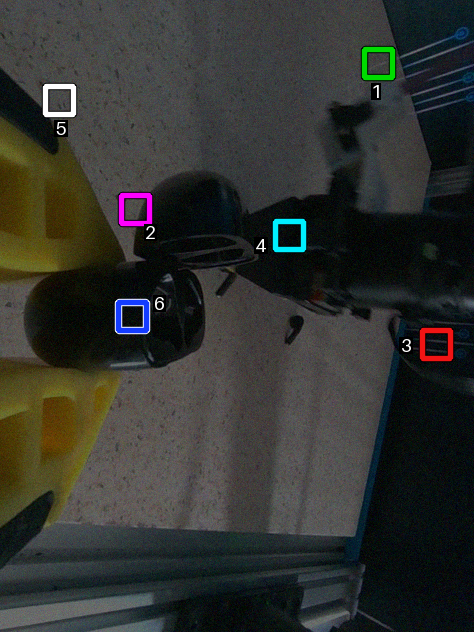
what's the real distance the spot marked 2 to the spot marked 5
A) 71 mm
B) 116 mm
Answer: A
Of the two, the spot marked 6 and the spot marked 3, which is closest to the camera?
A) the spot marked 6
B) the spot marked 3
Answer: A
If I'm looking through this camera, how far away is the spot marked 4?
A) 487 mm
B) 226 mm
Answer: B
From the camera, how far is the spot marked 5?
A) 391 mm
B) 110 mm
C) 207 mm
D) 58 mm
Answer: C
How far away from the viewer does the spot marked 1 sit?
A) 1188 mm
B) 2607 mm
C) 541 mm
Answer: C
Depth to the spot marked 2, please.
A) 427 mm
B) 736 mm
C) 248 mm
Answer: C
